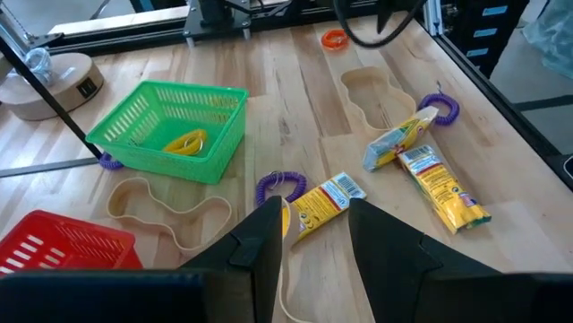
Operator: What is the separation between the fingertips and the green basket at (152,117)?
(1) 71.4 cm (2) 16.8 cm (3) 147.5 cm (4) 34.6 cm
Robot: (4)
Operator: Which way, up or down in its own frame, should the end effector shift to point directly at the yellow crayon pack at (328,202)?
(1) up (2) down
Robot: (2)
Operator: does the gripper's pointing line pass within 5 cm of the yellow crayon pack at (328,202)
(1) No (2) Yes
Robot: (1)
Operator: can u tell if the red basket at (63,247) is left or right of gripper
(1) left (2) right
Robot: (1)
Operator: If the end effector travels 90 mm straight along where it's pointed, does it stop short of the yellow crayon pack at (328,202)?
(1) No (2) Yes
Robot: (2)
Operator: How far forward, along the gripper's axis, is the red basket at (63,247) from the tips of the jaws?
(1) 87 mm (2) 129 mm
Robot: (2)
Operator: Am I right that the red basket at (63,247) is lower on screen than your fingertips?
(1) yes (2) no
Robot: (1)
